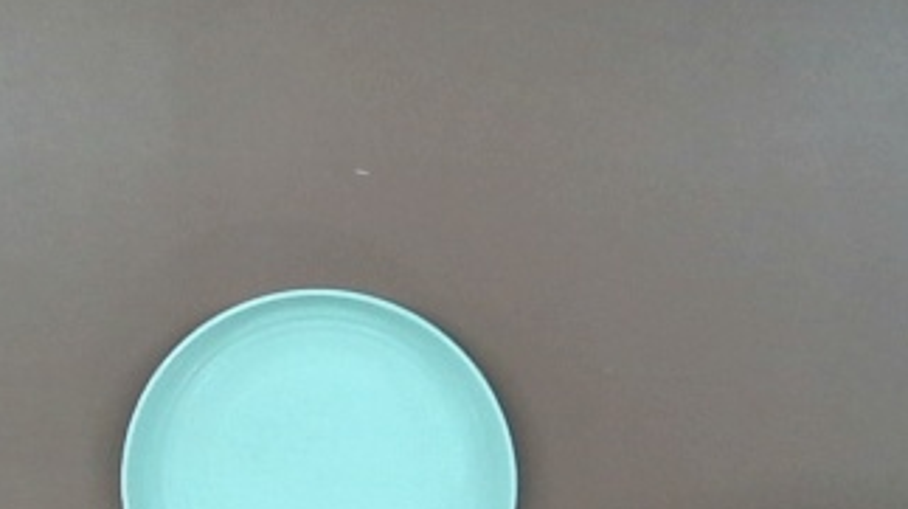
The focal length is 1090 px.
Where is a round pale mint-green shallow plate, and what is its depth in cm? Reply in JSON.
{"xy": [316, 468], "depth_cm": 56.6}
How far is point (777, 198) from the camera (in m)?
0.547
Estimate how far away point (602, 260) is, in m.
0.553
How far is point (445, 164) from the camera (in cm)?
54.9
